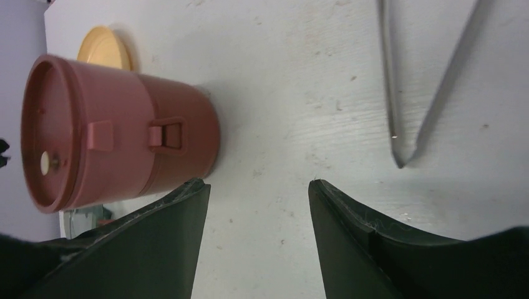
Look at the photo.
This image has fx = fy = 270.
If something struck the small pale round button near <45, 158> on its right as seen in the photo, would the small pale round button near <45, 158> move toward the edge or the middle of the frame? the edge
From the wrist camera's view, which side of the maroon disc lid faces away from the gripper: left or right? left
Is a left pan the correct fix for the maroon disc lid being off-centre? yes
